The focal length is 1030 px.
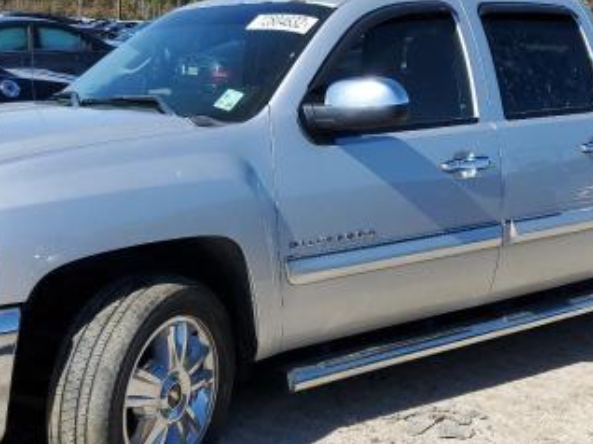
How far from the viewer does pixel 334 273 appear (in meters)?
4.05

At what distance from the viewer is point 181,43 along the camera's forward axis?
4587 millimetres

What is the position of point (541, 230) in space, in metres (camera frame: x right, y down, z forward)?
(1.17, 0.04, 4.91)

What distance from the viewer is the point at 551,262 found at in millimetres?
5075

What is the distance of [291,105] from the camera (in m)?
3.98

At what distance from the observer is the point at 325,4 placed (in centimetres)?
440

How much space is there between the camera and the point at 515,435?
14.6 feet

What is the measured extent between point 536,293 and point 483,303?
0.62 m

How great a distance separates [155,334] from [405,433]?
1385 millimetres

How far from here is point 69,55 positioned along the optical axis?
15.1 metres

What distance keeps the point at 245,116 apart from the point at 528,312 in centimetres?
197

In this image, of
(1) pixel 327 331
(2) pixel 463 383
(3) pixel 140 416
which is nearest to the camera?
(3) pixel 140 416

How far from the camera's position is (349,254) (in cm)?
409

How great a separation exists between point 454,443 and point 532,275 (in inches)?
42.6

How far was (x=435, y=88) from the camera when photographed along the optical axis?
15.0 ft

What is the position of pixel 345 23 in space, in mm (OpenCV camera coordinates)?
(203, -816, 4274)

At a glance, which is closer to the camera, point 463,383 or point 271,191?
point 271,191

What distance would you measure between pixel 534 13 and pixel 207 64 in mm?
1833

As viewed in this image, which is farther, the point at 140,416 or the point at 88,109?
the point at 88,109

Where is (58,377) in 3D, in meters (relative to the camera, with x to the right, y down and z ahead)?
(-0.79, 0.52, 3.39)

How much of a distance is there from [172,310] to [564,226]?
2308mm

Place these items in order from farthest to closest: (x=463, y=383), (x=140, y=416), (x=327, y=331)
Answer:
(x=463, y=383) → (x=327, y=331) → (x=140, y=416)

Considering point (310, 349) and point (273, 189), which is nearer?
point (273, 189)
